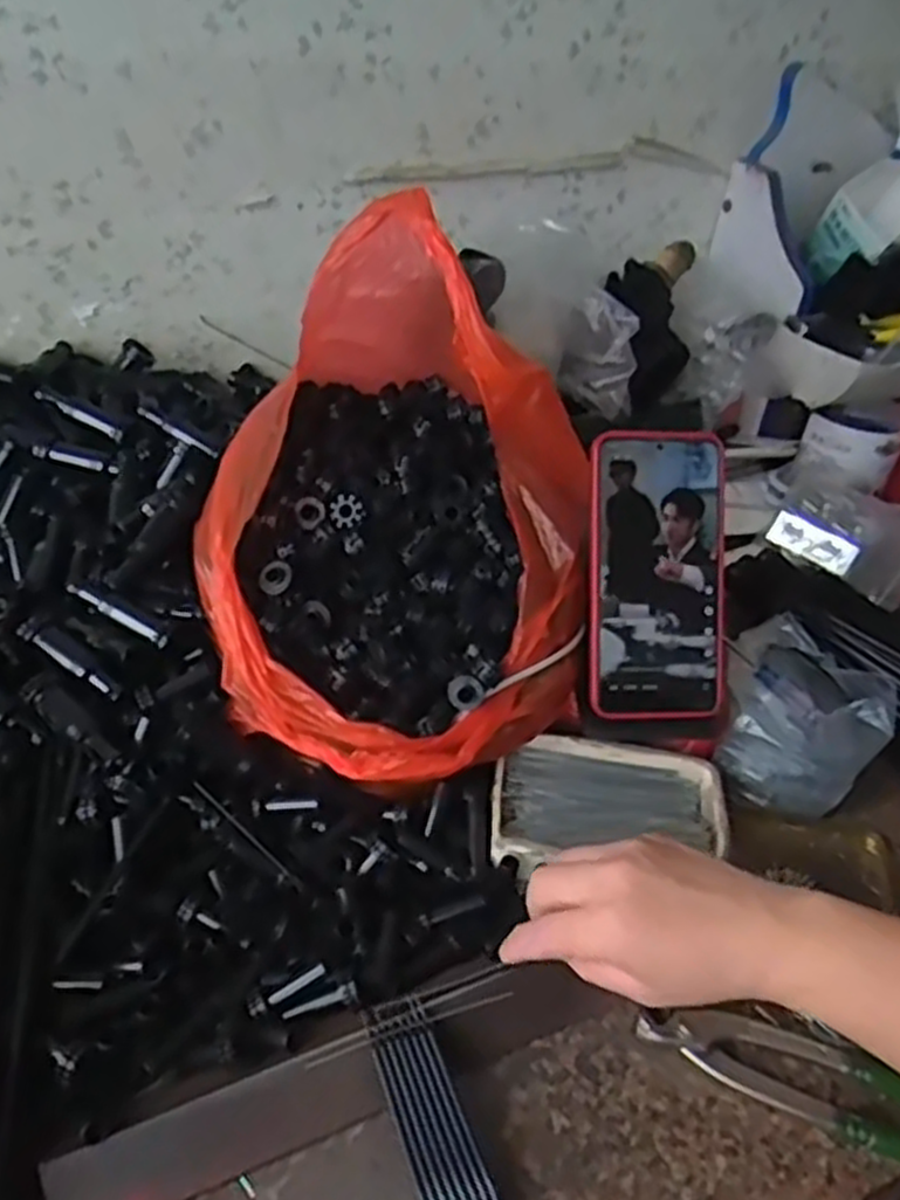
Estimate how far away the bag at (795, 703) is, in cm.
56.2
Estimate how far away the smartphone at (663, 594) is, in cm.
51.0
